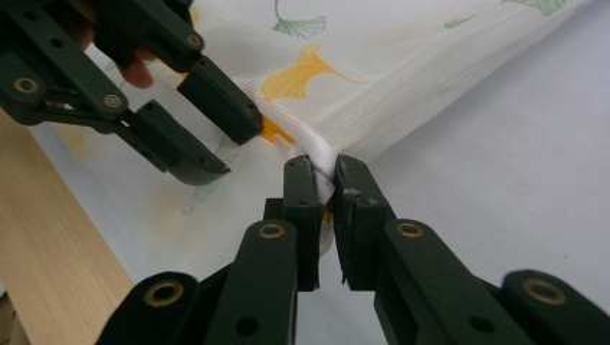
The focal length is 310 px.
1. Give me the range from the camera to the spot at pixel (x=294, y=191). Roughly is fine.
Roughly 8 centimeters.
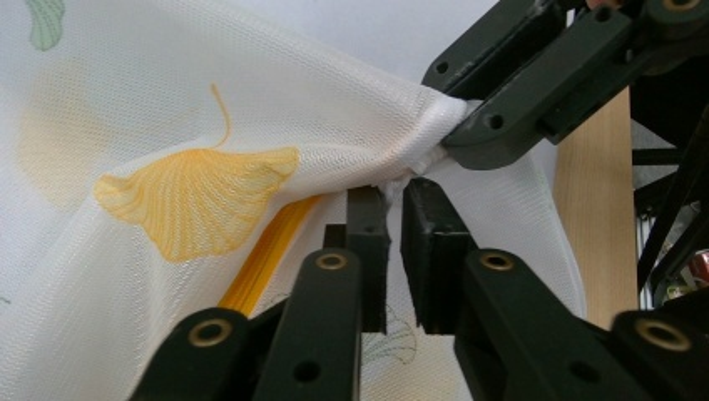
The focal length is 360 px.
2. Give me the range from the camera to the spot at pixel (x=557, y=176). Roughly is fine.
Roughly 22 centimeters.
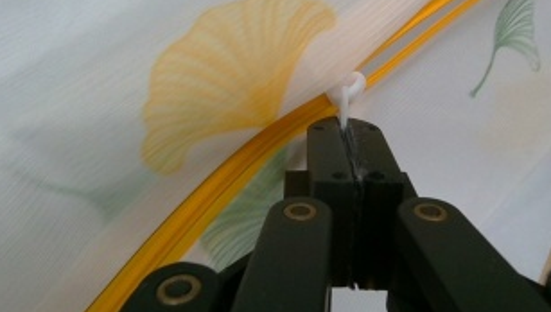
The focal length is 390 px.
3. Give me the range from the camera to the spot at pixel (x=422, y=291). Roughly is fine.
Roughly 7 centimeters.
